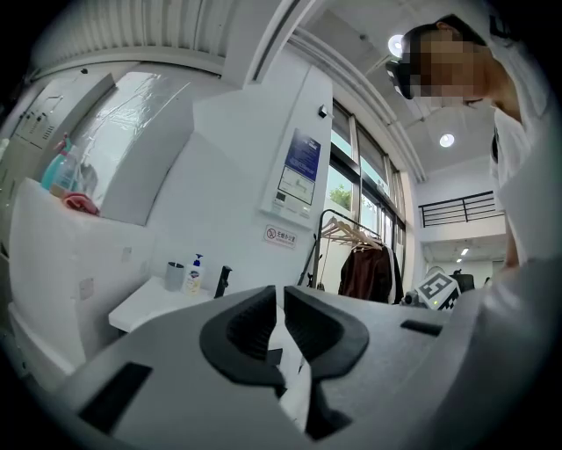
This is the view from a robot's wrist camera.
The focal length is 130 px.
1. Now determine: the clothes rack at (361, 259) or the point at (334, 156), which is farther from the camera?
Farther: the point at (334, 156)
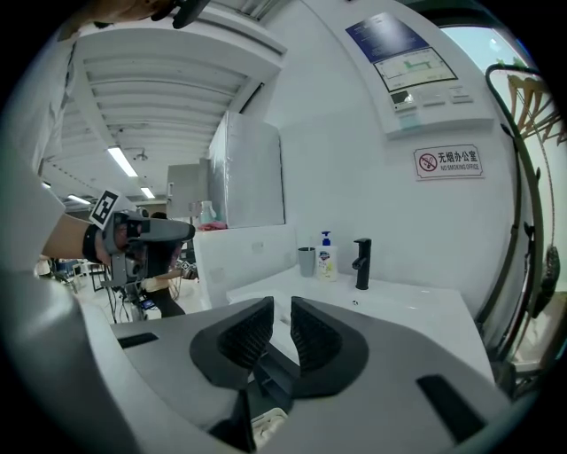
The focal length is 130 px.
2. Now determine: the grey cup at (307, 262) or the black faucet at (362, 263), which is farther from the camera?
Farther: the grey cup
